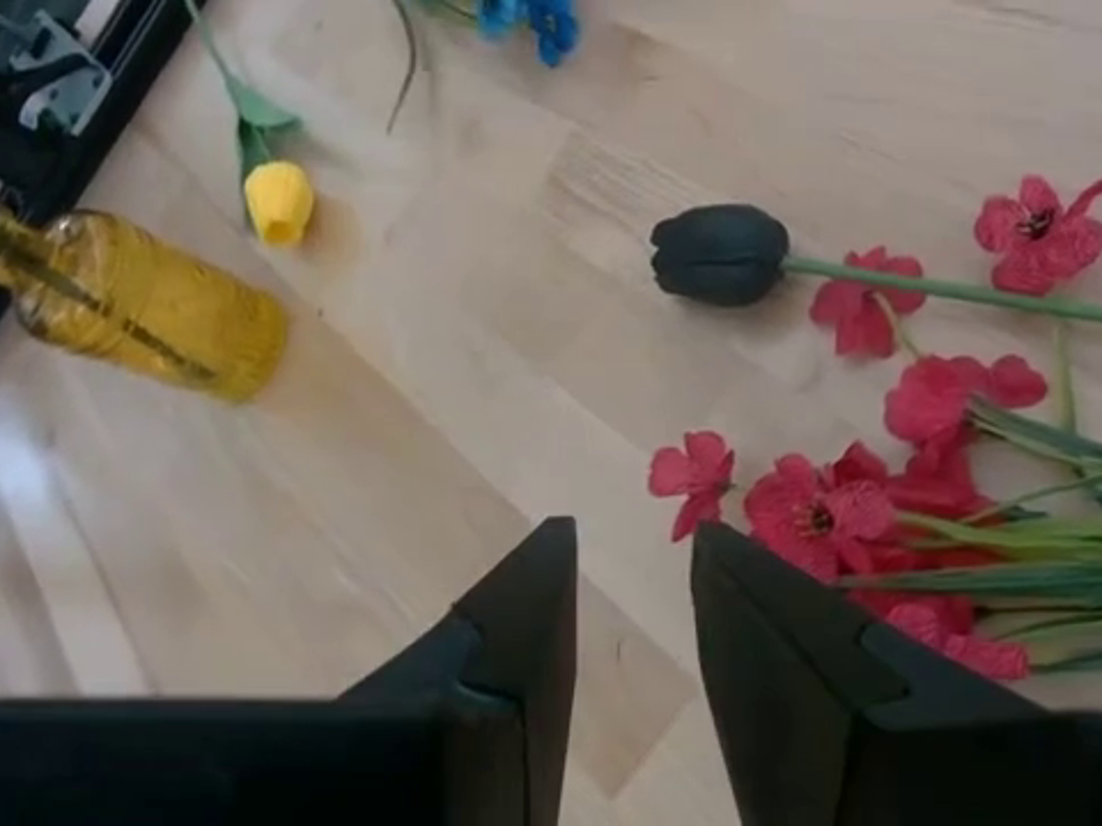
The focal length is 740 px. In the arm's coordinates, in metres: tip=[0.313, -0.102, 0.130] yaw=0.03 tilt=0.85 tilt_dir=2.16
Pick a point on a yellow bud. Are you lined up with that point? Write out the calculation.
Yellow bud: at (276, 203)
Spot straight below the gripper: (844, 607)
Offset right in the picture ≈ -0.242 m
Offset up in the picture ≈ 0.204 m
Picture right, in the arm's axes = (cos(yaw), sin(yaw)) = (cos(0.03), sin(0.03)) = (1.000, 0.030)
Picture up, in the arm's axes = (-sin(yaw), cos(yaw)) = (-0.030, 1.000)
Move = offset right × picture right + offset up × picture up = -0.242 × (1.000, 0.030) + 0.204 × (-0.030, 1.000) = (-0.248, 0.197) m
New position = tip + move = (0.313, -0.102) + (-0.248, 0.197) = (0.065, 0.095) m
Distance to move = √((-0.248)² + 0.197²) = 0.317 m
Lined up (within 0.02 m)? 0.317 ≥ 0.02, so no
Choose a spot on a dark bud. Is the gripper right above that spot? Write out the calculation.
Dark bud: at (717, 248)
Spot straight below the gripper: (844, 607)
Offset right in the picture ≈ -0.021 m
Offset up in the picture ≈ 0.113 m
Picture right, in the arm's axes = (cos(yaw), sin(yaw)) = (cos(0.03), sin(0.03)) = (1.000, 0.030)
Picture up, in the arm's axes = (-sin(yaw), cos(yaw)) = (-0.030, 1.000)
Move = offset right × picture right + offset up × picture up = -0.021 × (1.000, 0.030) + 0.113 × (-0.030, 1.000) = (-0.024, 0.112) m
New position = tip + move = (0.313, -0.102) + (-0.024, 0.112) = (0.289, 0.010) m
Distance to move = √((-0.024)² + 0.112²) = 0.115 m
Lined up (within 0.02 m)? 0.115 ≥ 0.02, so no
